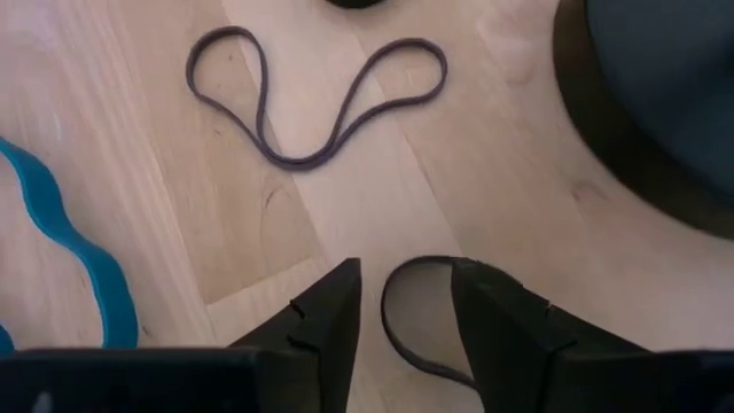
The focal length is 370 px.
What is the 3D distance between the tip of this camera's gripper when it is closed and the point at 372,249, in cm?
3.0

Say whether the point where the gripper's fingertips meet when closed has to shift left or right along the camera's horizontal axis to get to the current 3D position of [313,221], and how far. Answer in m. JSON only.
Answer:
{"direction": "left", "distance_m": 0.032}

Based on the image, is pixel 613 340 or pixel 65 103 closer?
pixel 613 340

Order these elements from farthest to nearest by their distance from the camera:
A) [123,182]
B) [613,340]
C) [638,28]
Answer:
1. [123,182]
2. [638,28]
3. [613,340]

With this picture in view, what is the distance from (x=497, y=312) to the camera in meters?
0.076

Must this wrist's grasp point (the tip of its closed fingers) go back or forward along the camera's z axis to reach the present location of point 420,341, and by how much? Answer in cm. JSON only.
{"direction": "forward", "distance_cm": 2.1}

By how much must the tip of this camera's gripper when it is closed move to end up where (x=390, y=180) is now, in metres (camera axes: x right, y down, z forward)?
(-0.003, -0.029, 0.034)

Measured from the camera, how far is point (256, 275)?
137 millimetres

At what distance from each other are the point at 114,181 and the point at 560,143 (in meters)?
0.177

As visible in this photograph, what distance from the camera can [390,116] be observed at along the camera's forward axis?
149 millimetres

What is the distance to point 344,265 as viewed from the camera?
0.327 feet

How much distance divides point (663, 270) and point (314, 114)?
142mm

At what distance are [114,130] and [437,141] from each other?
132mm

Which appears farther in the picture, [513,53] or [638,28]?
[513,53]

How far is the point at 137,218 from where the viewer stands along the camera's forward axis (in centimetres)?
14.4

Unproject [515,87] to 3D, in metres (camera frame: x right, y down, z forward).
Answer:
(0.059, -0.049, 0.149)

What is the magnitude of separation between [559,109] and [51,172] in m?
0.206

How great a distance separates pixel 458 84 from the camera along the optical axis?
0.151 meters

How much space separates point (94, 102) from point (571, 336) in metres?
0.189

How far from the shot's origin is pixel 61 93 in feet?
0.516

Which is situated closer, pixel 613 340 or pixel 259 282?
pixel 613 340

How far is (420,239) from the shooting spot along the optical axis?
138 mm

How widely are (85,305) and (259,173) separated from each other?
81 millimetres

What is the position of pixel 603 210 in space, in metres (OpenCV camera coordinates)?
(0.087, 0.001, 0.137)

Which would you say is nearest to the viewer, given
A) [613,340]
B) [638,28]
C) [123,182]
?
[613,340]

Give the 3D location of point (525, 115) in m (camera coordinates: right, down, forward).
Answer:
(0.062, -0.037, 0.147)

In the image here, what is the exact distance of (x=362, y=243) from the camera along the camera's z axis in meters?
0.138
